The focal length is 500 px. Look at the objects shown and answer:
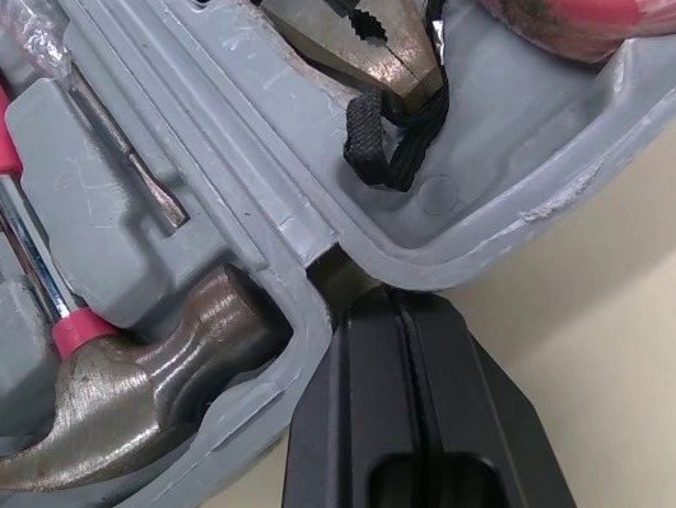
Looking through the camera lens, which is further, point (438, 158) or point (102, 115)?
point (102, 115)

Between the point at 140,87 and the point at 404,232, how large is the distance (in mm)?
69

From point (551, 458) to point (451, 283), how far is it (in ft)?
0.096

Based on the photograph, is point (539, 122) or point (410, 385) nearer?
point (410, 385)

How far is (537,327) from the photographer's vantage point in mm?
96

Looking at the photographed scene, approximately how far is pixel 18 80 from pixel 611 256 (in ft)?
0.500

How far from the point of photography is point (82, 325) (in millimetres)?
104

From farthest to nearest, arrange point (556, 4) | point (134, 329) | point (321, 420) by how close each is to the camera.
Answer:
point (134, 329)
point (556, 4)
point (321, 420)

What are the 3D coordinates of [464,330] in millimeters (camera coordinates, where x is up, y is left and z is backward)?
(-12, -20, -79)

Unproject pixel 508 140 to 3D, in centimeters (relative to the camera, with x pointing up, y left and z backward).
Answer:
(2.2, -3.2, -9.5)

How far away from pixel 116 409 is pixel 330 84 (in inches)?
2.99

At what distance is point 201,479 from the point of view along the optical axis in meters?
0.087

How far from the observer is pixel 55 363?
0.351ft

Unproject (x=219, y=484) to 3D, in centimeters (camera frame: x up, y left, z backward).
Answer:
(-4.0, 2.1, -8.7)

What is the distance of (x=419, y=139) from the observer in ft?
0.319

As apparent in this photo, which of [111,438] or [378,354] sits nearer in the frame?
[378,354]

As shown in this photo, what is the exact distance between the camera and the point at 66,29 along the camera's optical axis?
12.8 centimetres

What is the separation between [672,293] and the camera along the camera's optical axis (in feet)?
0.302

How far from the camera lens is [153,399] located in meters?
0.094

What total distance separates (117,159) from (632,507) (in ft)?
0.412

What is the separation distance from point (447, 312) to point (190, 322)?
4.8 centimetres

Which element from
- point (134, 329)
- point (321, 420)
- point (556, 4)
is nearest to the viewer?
point (321, 420)

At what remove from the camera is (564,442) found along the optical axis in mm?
91
